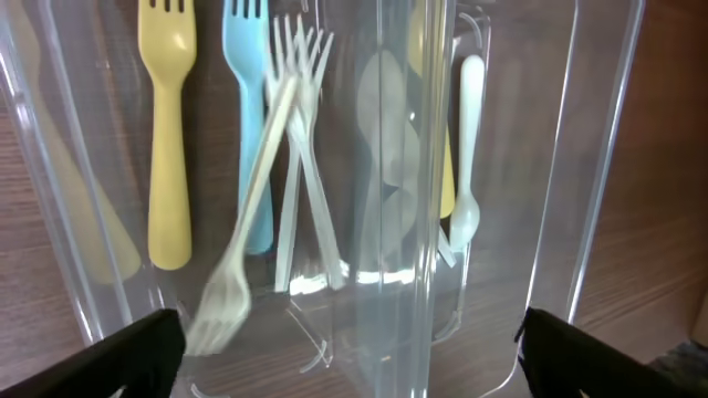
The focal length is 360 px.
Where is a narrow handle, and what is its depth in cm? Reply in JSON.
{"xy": [168, 217], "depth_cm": 19.8}
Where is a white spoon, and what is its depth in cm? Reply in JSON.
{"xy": [466, 213], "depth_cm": 30.6}
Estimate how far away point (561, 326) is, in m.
0.080
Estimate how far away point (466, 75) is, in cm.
26.2
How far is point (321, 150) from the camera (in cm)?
23.5
